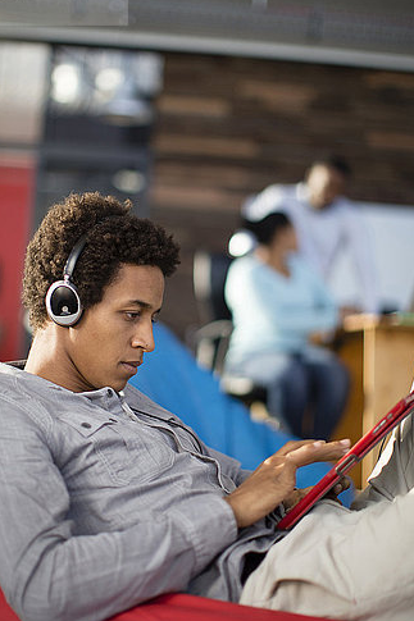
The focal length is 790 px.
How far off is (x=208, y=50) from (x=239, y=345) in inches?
140

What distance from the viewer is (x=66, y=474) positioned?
3.76 feet

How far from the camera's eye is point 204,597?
112cm

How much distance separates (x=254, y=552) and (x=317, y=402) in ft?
9.05

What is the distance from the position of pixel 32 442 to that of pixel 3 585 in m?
0.19

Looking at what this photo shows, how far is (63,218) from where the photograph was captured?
4.53 ft

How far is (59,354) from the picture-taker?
135 cm

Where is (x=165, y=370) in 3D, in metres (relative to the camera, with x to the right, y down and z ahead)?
(-0.12, 0.18, 2.36)

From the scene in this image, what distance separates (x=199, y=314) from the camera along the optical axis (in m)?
6.25

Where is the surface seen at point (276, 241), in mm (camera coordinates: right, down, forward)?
(337, -337, 3867)

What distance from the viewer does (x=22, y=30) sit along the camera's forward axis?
6.30 metres

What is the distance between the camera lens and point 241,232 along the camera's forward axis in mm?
3981

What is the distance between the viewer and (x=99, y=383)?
133cm

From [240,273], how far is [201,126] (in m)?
3.09

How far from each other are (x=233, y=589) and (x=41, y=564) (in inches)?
12.2

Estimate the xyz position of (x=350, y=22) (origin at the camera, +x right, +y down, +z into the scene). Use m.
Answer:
(1.13, -2.28, 6.29)

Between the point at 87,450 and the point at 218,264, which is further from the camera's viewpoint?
the point at 218,264

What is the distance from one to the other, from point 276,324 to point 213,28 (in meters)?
3.41

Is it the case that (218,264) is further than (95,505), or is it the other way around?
(218,264)

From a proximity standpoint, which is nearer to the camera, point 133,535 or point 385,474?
point 133,535

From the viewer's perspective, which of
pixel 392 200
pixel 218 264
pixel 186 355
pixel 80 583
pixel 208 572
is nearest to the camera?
pixel 80 583

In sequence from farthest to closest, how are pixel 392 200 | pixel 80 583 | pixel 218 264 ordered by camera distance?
pixel 392 200
pixel 218 264
pixel 80 583

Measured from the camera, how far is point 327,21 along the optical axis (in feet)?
20.5
